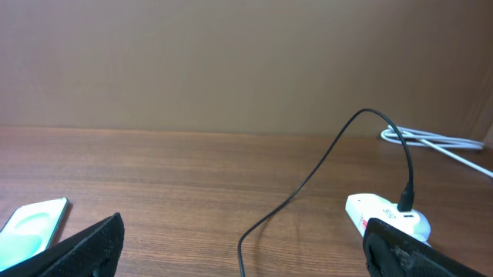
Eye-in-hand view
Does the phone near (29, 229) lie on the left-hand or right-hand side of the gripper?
left
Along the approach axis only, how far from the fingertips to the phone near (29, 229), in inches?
6.9 inches
